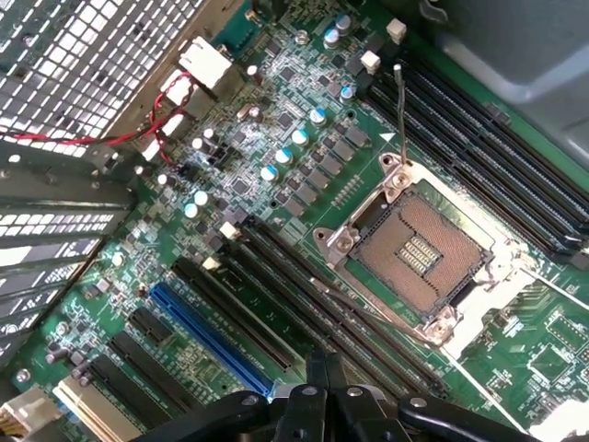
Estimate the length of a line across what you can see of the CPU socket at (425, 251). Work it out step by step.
True size ≈ 7.9 cm
Edges: (375, 309), (470, 202)
Size in the image = √((470 - 375)² + (309 - 202)²) = 143 px
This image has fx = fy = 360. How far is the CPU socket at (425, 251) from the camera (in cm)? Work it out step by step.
Depth = focal length × true size / size in the image = 360 × 7.9 / 143 = 19.9 cm
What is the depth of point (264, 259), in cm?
20.6
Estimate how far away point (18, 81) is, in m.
0.127
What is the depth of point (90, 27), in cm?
13.4
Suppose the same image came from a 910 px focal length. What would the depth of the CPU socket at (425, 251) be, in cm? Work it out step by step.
Depth = focal length × true size / size in the image = 910 × 7.9 / 143 = 50.3 cm
